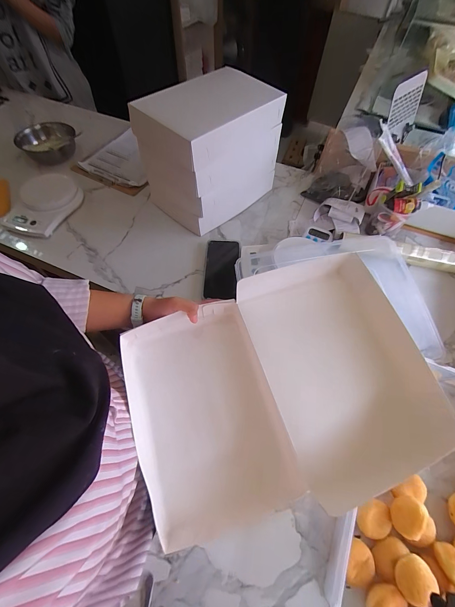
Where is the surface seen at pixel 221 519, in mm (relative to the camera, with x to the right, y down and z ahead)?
(-8, 286, 350)

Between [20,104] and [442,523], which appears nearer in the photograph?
[442,523]

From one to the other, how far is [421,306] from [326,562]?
0.468 m

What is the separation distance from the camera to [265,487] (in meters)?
0.366

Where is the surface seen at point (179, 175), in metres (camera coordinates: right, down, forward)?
(-0.096, -0.256, 0.526)

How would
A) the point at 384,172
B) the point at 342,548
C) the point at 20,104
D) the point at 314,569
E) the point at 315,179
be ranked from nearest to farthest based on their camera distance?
the point at 342,548, the point at 314,569, the point at 384,172, the point at 315,179, the point at 20,104

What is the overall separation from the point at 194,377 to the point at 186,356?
3.8 centimetres

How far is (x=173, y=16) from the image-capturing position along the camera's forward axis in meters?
1.602

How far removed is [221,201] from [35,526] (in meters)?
0.590

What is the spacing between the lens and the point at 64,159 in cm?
76.0

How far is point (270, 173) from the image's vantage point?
2.235 feet

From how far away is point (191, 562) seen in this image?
35.2 centimetres

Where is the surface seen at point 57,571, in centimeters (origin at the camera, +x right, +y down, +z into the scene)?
(-10.6, 16.7, 16.4)

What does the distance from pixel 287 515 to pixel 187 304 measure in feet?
1.106

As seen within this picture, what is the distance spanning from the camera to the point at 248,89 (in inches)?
23.90

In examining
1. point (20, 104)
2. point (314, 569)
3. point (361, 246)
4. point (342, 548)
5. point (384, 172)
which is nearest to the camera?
point (342, 548)

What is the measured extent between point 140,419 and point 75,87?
4.372 ft

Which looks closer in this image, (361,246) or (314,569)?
(314,569)

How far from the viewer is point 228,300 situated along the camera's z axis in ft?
1.395

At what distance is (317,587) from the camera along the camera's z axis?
340 mm

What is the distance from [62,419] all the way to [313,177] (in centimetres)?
77.0

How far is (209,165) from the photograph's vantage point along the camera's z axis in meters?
0.512

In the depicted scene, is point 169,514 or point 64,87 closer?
point 169,514
